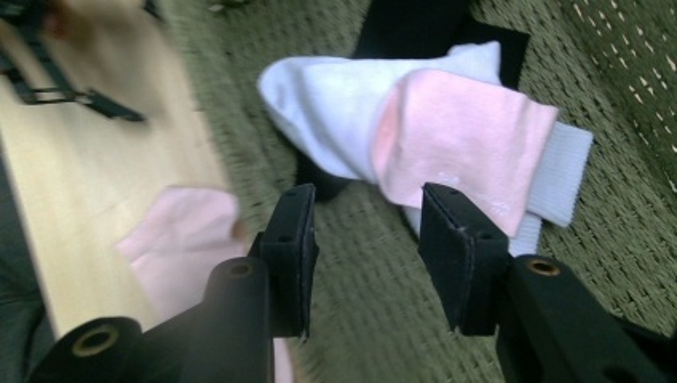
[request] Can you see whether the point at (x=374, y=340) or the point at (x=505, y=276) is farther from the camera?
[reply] The point at (x=374, y=340).
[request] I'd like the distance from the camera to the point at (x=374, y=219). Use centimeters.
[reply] ~24.6 cm.
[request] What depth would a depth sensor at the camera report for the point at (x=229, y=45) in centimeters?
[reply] ~27.0 cm.
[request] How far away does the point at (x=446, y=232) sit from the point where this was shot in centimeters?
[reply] ~8.4 cm.
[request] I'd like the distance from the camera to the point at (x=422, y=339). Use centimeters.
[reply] ~23.3 cm.
